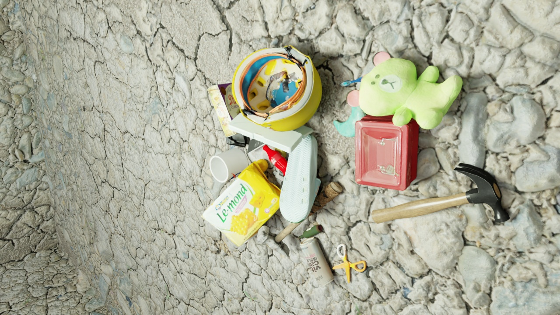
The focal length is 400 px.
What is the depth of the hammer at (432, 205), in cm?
91.0
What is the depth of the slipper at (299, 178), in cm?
109.2
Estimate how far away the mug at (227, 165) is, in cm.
132.3
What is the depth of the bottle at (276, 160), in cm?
116.1
